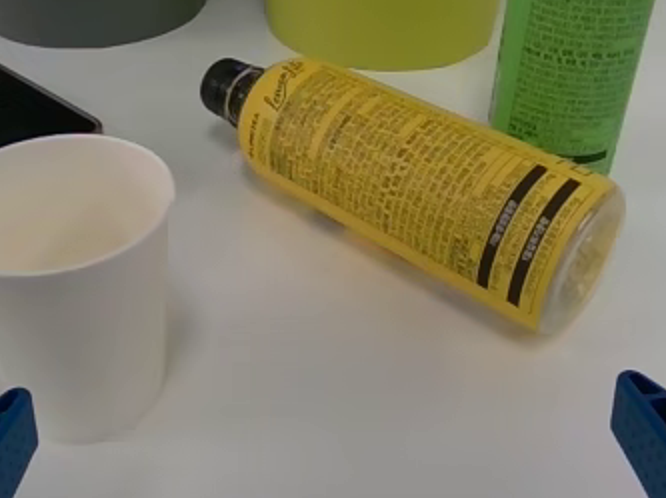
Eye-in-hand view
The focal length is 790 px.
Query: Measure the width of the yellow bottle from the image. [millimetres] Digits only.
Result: 59
